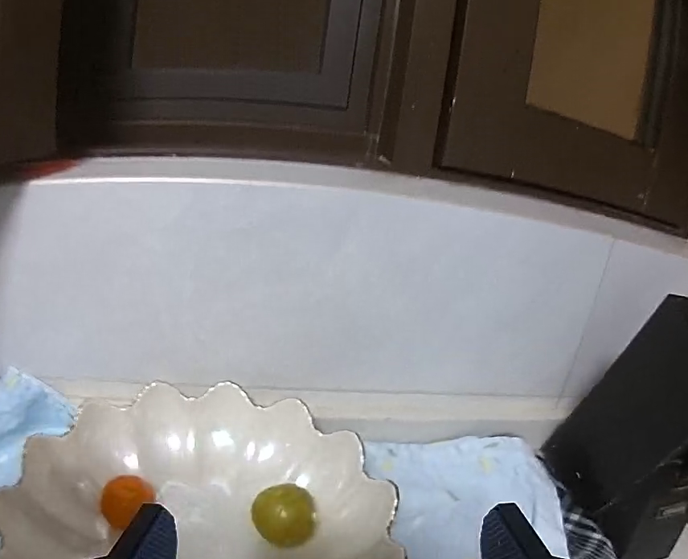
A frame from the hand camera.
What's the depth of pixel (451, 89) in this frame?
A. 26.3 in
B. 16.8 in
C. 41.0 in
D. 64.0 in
B.
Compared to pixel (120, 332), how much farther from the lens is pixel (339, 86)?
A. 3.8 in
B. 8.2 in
A.
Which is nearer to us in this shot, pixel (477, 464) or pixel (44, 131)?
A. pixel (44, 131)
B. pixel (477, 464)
A.
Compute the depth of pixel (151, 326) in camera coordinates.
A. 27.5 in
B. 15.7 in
B.
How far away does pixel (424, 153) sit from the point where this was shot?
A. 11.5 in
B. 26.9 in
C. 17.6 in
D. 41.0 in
C.
